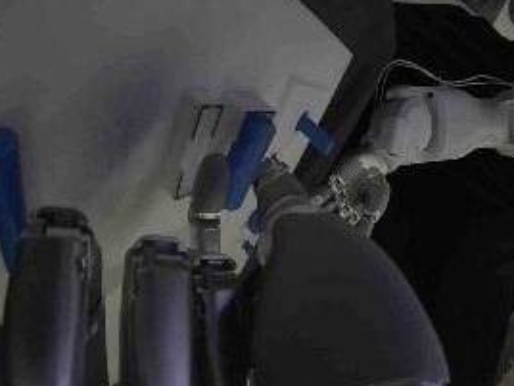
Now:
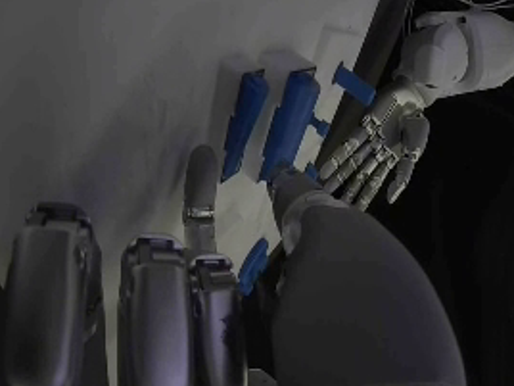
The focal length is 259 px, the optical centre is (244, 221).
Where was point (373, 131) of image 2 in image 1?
[337, 190]
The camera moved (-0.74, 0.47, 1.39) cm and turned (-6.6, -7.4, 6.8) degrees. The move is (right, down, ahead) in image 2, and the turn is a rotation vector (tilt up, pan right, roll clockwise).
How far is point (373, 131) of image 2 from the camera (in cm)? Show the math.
In image 1: (337, 190)
Lens distortion: too large to triangulate
Estimated depth ≈ 36.2 cm
